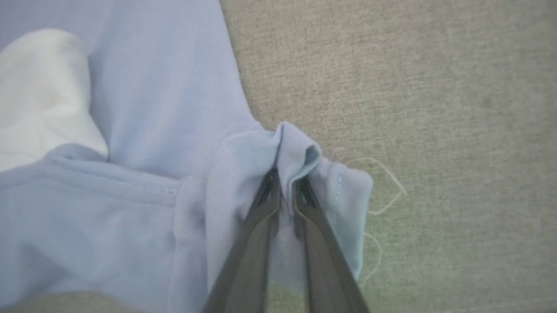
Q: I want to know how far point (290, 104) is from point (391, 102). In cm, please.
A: 4.3
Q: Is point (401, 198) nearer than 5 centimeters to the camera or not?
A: no
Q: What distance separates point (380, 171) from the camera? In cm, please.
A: 9.0
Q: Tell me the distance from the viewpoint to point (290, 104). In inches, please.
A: 3.8
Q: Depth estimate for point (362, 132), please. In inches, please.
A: 3.6
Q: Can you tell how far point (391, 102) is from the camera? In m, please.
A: 0.091
